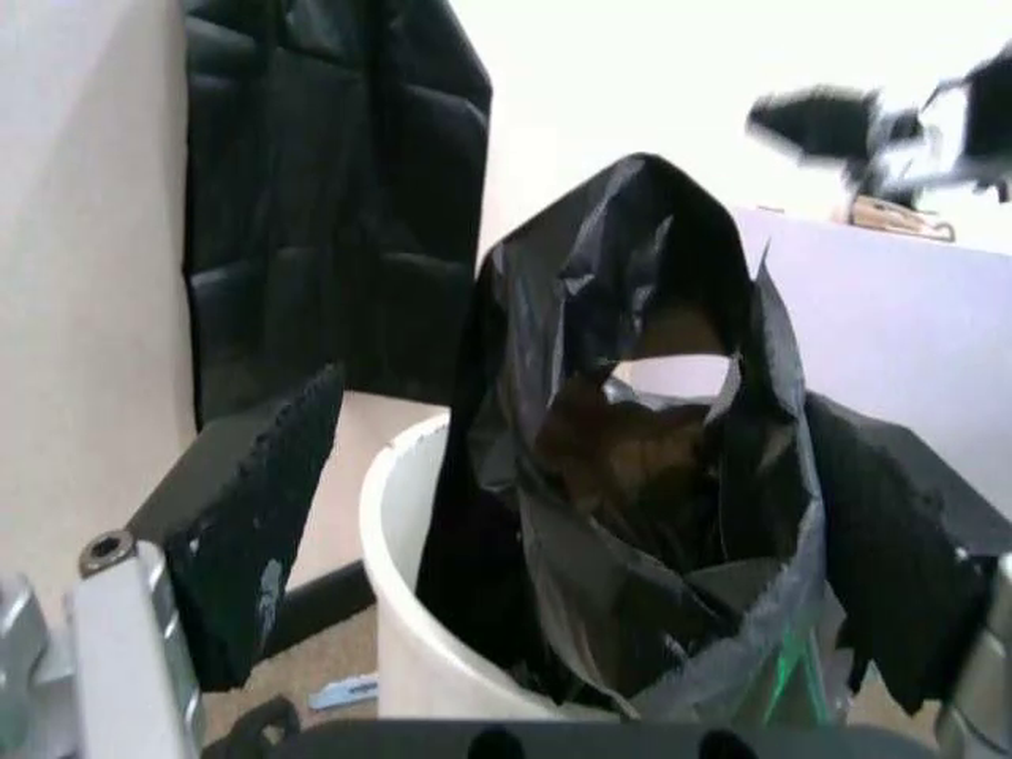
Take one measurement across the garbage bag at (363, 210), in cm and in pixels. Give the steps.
Real size ≈ 25.7 cm
Edge pixels: (187, 211), (479, 210)
Size in the image = √((479 - 187)² + (211 - 210)²) = 292 px
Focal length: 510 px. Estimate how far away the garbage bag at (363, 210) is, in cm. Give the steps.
Depth = focal length · real size / size in the image = 510 · 25.7 / 292 = 44.9 cm
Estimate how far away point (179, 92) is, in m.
0.381
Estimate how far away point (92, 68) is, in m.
0.344
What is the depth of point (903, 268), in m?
0.656
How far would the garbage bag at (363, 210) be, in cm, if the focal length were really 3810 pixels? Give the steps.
Depth = focal length · real size / size in the image = 3810 · 25.7 / 292 = 335.3 cm
